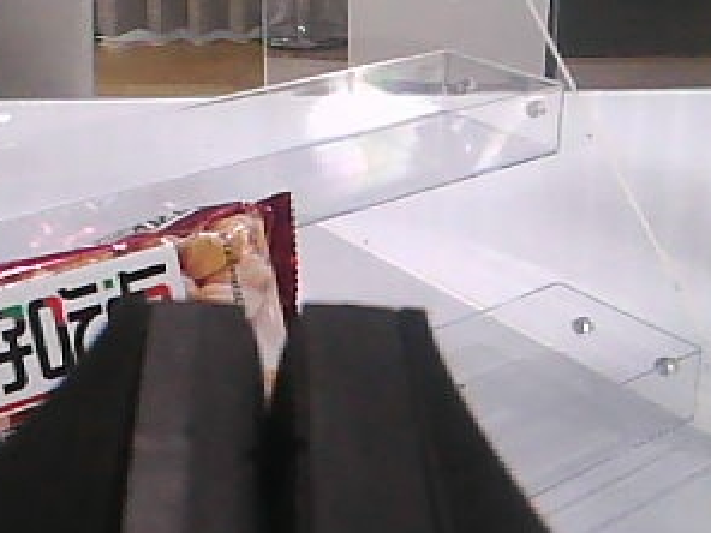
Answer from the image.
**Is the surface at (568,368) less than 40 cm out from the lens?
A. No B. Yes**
A.

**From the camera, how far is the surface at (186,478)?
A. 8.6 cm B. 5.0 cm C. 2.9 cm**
A.

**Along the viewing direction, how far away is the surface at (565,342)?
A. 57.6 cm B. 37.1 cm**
A.

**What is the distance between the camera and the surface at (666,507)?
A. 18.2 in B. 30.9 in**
A.

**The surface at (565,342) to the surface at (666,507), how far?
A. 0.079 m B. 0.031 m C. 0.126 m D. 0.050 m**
C.

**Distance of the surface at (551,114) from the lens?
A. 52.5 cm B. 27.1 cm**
A.

